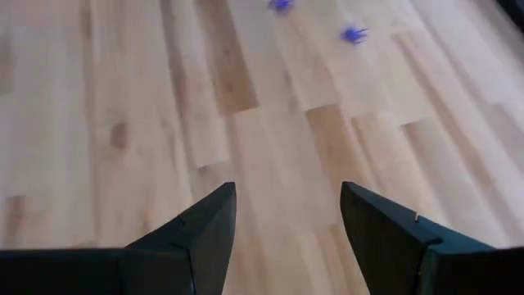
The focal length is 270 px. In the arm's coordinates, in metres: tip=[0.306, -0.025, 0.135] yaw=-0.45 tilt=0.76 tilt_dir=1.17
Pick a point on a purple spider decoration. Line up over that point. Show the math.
Purple spider decoration: pixel (354, 35)
Where the gripper would land: (286, 228)
Error right in the picture ≈ 0.087 m
Error up in the picture ≈ 0.221 m
Picture right, in the arm's axes = (cos(yaw), sin(yaw)) = (cos(-0.45), sin(-0.45)) = (0.900, -0.435)
Picture up, in the arm's axes = (-sin(yaw), cos(yaw)) = (0.435, 0.900)
Move = error right · picture right + error up · picture up = 0.087 · (0.900, -0.435) + 0.221 · (0.435, 0.900) = (0.174, 0.161) m
New position = tip + move = (0.306, -0.025) + (0.174, 0.161) = (0.480, 0.136) m
Distance to move = √(0.174² + 0.161²) = 0.237 m
Lined up before the move (within 0.02 m)? 0.237 ≥ 0.02, so no
